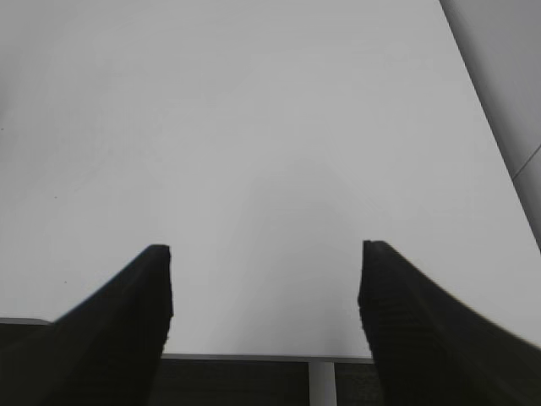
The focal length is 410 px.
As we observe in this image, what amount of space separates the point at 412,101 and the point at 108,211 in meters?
0.355

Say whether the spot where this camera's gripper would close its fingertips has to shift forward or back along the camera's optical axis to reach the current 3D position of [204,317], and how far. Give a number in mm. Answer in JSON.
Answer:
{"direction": "forward", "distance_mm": 218}

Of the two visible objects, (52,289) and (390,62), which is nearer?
(52,289)

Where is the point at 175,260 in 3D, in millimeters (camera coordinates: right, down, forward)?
(-86, 65, 367)

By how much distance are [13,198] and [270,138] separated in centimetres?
25.9

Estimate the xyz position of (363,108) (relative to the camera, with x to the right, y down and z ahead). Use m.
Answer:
(0.105, -0.091, 0.480)

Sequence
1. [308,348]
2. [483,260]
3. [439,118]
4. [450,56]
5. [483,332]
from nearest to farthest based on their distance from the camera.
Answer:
[483,332] < [308,348] < [483,260] < [439,118] < [450,56]

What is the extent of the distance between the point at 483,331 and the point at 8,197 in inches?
17.10

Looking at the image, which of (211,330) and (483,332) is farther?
(211,330)

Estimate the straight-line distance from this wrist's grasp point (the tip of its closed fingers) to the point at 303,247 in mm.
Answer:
260

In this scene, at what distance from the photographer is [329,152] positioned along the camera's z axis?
44.2cm

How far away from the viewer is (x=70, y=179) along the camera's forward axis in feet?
1.352

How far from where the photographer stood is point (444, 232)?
1.279 ft

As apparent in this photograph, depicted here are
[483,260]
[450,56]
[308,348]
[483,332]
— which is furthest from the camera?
[450,56]

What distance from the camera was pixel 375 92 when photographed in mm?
496

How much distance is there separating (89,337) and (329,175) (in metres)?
0.364

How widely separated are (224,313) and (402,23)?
459 millimetres

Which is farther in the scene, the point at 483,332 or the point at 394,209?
the point at 394,209

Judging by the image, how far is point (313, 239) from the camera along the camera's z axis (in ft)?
1.254

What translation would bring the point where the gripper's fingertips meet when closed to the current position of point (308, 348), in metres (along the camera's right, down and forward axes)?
(0.030, 0.101, 0.206)

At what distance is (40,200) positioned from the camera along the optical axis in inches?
15.65

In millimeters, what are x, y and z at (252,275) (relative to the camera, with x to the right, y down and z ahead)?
(-17, 76, 361)

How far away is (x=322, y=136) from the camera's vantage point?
45.5cm

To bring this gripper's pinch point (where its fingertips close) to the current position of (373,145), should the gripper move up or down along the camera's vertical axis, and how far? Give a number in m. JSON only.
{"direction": "up", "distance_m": 0.072}

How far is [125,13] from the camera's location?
1.864ft

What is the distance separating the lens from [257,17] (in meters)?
0.573

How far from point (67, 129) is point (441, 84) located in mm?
434
